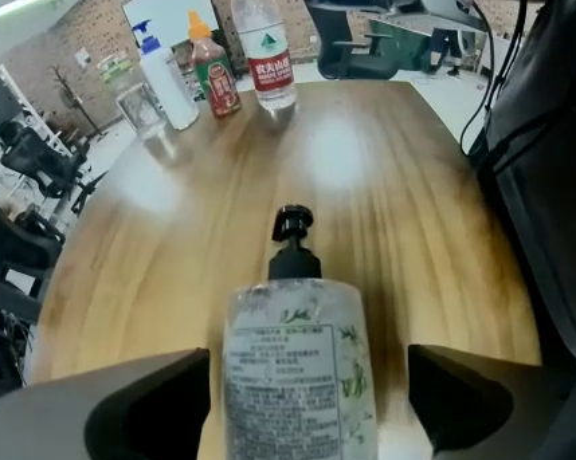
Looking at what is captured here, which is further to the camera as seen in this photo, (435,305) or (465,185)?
(465,185)

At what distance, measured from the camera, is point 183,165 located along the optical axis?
0.291m

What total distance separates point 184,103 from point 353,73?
139.9 cm

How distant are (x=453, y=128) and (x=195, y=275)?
208.9cm

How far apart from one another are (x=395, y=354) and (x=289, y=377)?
104mm

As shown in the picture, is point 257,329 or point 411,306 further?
point 411,306

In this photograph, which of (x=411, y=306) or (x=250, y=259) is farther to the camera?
(x=250, y=259)

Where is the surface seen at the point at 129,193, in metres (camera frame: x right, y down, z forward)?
(-0.255, -0.061, 0.289)

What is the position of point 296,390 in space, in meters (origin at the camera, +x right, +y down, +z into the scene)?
(0.002, 0.059, 0.062)

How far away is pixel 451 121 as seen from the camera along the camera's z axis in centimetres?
138.1

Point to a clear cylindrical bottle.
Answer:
[294,445]

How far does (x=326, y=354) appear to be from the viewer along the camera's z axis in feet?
0.228

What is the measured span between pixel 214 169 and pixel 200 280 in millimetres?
155

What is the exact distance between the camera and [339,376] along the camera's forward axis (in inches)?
2.58

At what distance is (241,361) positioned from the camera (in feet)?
0.238

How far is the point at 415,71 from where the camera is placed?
196.8cm

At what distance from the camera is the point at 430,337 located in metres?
0.121

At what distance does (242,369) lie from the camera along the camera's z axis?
71 millimetres
